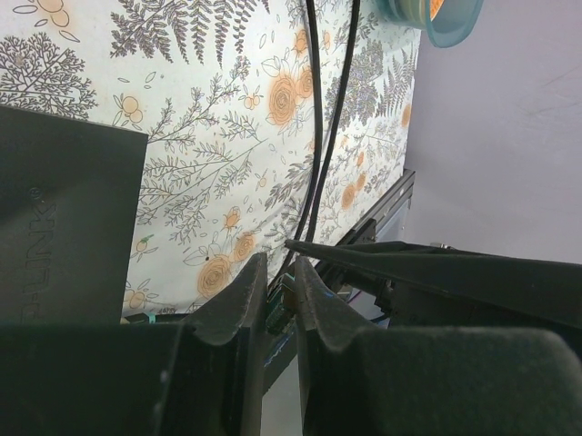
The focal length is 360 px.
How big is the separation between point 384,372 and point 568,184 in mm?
729

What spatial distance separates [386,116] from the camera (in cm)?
54.2

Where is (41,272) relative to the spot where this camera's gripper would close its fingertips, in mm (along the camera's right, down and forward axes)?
(-117, 7, 22)

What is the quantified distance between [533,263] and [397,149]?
0.531 metres

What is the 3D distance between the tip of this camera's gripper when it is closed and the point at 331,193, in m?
0.328

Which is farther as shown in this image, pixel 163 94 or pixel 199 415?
pixel 163 94

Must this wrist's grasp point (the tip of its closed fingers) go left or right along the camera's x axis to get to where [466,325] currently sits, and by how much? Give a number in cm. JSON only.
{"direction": "right", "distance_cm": 8.5}

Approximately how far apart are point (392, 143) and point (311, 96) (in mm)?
279

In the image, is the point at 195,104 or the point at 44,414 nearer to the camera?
the point at 44,414

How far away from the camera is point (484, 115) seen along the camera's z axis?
1.998 feet

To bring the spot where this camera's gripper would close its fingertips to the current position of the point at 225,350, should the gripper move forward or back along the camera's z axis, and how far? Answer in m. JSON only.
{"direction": "back", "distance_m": 0.102}

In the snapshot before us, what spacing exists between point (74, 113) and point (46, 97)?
0.015m

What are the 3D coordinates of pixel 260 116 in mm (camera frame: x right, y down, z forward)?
(-20, -90, 308)

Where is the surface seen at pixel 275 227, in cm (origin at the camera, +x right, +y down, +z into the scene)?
(-0.9, 0.7, 37.7)

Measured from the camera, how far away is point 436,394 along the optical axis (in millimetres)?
30

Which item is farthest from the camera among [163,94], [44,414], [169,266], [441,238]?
[441,238]

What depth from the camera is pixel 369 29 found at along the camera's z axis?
422 millimetres

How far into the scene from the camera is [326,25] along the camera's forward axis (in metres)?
0.349

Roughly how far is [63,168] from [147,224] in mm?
85

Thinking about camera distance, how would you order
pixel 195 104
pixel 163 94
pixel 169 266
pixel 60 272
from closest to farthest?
pixel 60 272, pixel 163 94, pixel 195 104, pixel 169 266

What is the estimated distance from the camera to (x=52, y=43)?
0.170 meters

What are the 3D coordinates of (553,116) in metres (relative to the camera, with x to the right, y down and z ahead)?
(0.424, -0.165, 0.553)

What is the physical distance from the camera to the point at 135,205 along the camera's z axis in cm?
20.5

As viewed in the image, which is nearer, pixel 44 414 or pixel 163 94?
pixel 44 414

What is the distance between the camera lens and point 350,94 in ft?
1.411

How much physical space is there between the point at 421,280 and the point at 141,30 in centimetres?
20.1

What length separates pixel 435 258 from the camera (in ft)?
0.501
